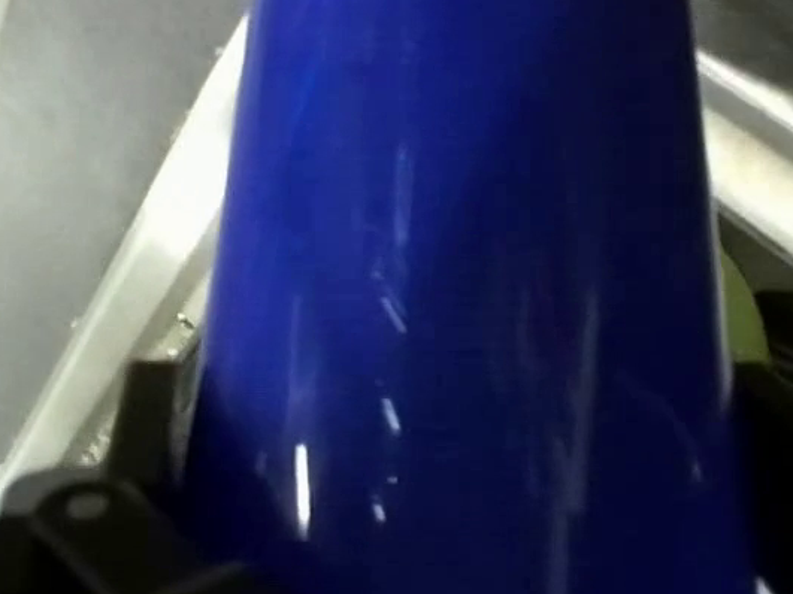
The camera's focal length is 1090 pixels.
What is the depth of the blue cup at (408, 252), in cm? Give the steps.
True size: about 6.0 cm
Edges: (218, 252), (714, 252)
Size in the image = 714 - 218 = 496 px
Depth = focal length * true size / size in the image = 1090 * 6.0 / 496 = 13.2 cm
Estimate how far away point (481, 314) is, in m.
0.12
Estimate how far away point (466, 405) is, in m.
0.12
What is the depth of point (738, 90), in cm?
20.8
